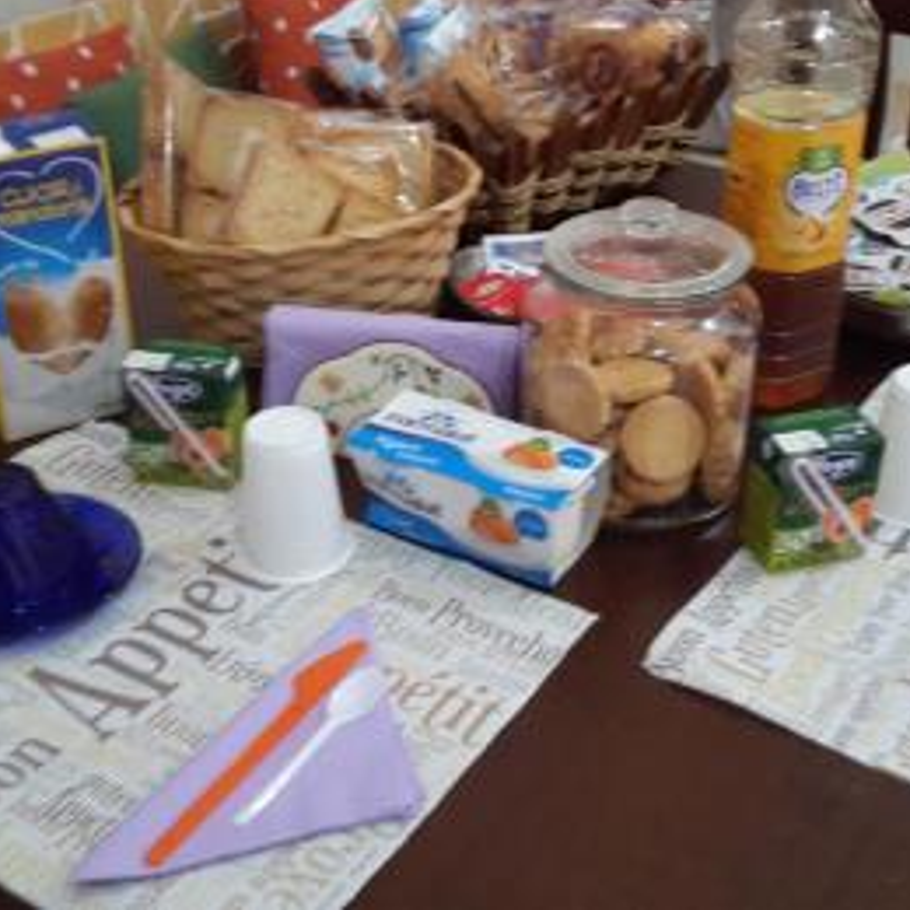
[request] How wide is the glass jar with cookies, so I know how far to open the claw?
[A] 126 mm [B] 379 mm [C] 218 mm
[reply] [A]
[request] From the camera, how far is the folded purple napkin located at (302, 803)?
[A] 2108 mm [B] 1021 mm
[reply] [B]
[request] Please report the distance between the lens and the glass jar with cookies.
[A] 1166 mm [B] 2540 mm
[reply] [A]
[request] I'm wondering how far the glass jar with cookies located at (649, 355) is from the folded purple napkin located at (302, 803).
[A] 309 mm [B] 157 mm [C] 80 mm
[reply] [A]
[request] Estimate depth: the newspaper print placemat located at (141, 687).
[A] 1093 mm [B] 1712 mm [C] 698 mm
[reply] [A]
